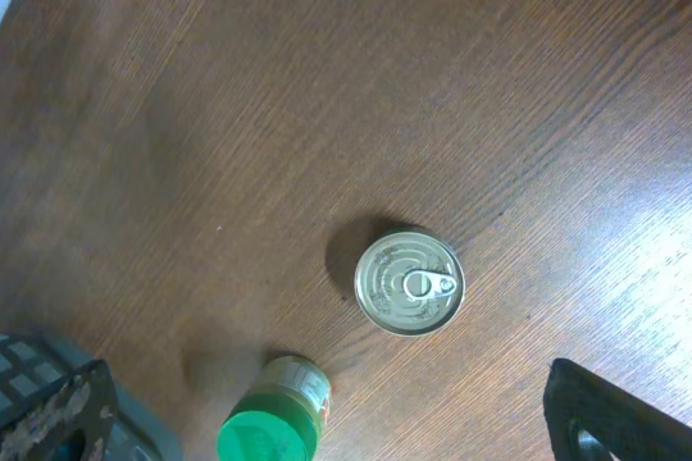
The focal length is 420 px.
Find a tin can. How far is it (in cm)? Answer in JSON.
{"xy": [409, 279], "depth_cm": 29.0}
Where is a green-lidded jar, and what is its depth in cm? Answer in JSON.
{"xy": [273, 428], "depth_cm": 27.4}
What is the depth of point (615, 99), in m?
0.274
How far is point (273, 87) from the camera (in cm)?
31.9
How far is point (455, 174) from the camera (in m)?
0.302
